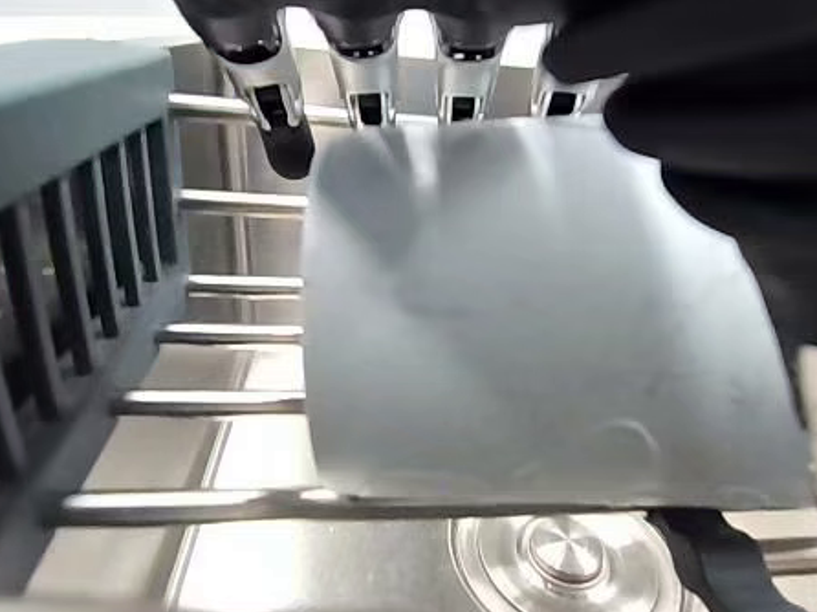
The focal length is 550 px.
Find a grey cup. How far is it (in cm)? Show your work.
Pixel: (530, 308)
Opposite edges: (555, 118), (555, 504)
Size in the image = 504 - 118 = 386 px
Actual size: about 7.9 cm
Depth = focal length * actual size / size in the image = 550 * 7.9 / 386 = 11.3 cm
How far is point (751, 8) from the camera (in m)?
0.050
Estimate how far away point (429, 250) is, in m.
0.108
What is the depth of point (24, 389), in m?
0.104
